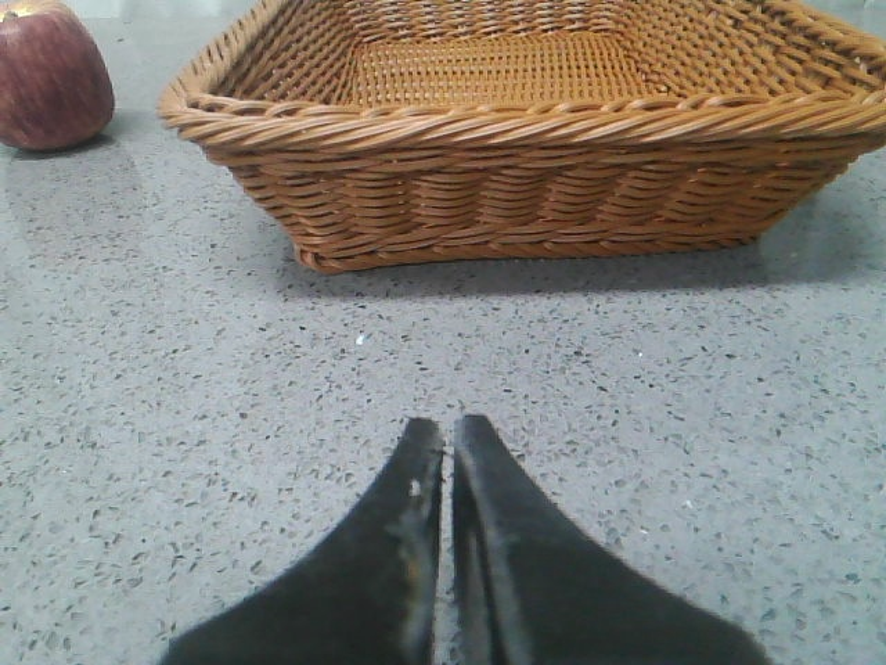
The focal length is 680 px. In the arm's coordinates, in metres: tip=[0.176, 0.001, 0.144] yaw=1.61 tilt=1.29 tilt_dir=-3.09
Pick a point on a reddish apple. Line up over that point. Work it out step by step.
Reddish apple: at (53, 76)
Where the gripper would land: (439, 622)
Gap right in the picture ≈ -0.184 m
Gap up in the picture ≈ 0.250 m
Picture right, in the arm's axes = (cos(yaw), sin(yaw)) = (cos(1.61), sin(1.61)) = (-0.039, 0.999)
Picture up, in the arm's axes = (-sin(yaw), cos(yaw)) = (-0.999, -0.039)
Move = gap right × picture right + gap up × picture up = -0.184 × (-0.039, 0.999) + 0.250 × (-0.999, -0.039) = (-0.243, -0.194) m
Goal = tip + move = (0.176, 0.001) + (-0.243, -0.194) = (-0.067, -0.193) m
Length of the move = √((-0.243)² + (-0.194)²) = 0.311 m
Lined up before moving (within 0.02 m)? 0.311 ≥ 0.02, so no
